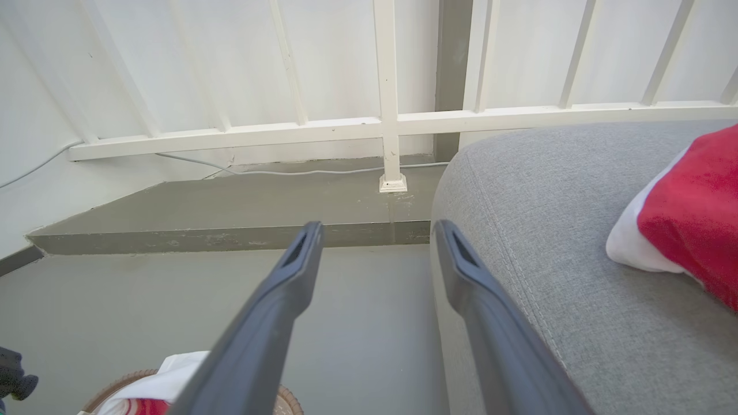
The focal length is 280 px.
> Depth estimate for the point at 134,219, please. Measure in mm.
726 mm
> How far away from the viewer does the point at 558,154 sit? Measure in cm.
28.3 cm
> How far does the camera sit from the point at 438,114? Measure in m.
0.628 m
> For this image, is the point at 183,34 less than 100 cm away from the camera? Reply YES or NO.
YES
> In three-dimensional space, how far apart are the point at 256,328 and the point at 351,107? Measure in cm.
85.2 cm
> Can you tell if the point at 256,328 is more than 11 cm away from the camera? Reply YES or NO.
NO
